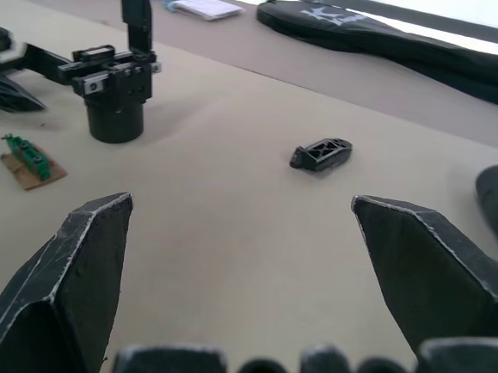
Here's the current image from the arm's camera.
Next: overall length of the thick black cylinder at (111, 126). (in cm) 4.4 centimeters
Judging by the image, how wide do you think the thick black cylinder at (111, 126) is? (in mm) 28 millimeters
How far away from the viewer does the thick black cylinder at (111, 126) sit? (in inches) 10.9 inches
